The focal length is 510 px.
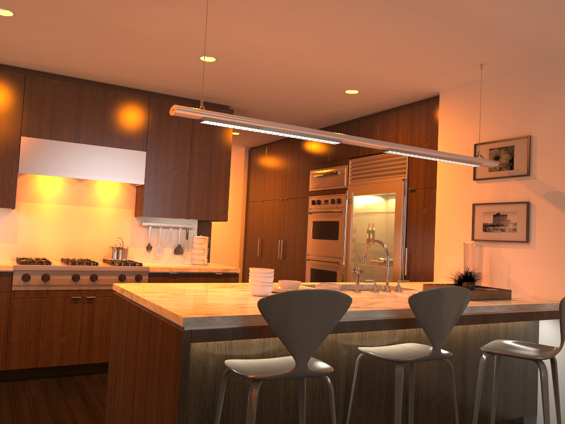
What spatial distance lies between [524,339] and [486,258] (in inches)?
28.0

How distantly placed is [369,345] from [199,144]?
3.05 metres

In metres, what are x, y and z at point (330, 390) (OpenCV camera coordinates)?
(0.20, 0.76, 2.18)

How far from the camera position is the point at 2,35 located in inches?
145

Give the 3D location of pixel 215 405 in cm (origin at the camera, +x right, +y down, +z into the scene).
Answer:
(-31, 89, 238)

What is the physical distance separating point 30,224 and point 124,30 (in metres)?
2.19

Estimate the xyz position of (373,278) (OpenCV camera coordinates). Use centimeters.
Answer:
(92, 68, 522)

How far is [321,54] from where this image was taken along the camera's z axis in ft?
12.3

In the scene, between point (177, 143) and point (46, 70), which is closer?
point (46, 70)

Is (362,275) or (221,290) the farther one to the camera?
(362,275)

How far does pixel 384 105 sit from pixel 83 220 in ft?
10.3

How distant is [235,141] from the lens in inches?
293

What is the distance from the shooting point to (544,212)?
11.9 ft

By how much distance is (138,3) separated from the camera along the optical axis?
3.06 meters

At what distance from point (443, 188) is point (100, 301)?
3090 millimetres

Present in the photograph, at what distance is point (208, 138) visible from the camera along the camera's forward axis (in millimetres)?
5248

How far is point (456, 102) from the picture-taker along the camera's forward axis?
172 inches

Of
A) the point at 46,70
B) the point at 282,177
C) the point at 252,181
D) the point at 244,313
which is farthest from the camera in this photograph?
the point at 252,181

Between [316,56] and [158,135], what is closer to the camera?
[316,56]

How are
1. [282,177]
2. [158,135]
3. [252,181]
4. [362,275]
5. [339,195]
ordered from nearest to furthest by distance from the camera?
[158,135]
[362,275]
[339,195]
[282,177]
[252,181]

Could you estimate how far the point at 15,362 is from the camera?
4.04 meters

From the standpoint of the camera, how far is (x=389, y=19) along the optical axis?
3105mm

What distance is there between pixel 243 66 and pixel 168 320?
252cm
